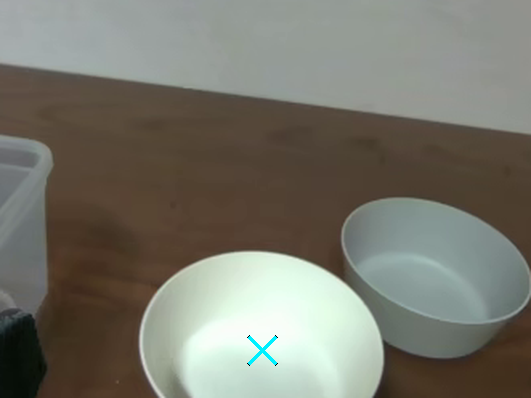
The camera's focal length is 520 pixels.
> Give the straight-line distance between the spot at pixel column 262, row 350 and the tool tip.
~21.8cm
